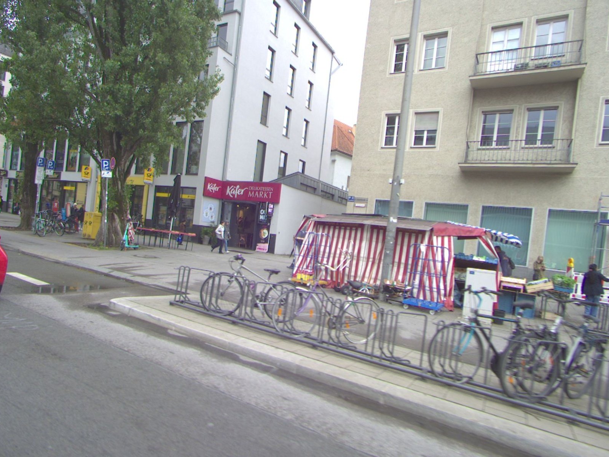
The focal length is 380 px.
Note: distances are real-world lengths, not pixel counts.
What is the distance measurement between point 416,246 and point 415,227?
54cm

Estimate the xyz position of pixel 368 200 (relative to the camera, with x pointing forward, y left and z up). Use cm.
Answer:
(2075, -349, 149)

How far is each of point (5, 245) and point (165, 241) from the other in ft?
59.9

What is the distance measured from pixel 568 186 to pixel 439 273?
10.7 m

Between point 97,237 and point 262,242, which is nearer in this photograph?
point 97,237

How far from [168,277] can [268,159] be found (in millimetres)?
21364

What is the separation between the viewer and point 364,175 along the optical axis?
21.0 metres

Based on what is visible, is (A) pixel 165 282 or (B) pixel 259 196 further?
(B) pixel 259 196

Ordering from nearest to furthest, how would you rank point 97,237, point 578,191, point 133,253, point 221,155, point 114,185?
point 133,253, point 114,185, point 578,191, point 97,237, point 221,155

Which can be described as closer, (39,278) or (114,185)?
(39,278)

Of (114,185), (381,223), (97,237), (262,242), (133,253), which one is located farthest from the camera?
(262,242)

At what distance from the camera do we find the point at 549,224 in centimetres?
1678

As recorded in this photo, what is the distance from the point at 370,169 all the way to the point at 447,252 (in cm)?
1158

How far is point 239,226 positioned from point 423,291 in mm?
19147

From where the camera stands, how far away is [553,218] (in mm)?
16710

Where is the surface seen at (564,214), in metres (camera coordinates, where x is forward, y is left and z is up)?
(16.54, -11.13, 0.56)

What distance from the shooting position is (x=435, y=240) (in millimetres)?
9876

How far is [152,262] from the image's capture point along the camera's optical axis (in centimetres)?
1205

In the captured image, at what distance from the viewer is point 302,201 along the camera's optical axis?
25851mm

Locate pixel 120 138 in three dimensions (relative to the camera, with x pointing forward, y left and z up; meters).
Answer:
(15.46, 7.68, 3.62)

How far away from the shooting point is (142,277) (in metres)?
8.93

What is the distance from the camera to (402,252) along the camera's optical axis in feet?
33.7

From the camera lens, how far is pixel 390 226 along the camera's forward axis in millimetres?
9852
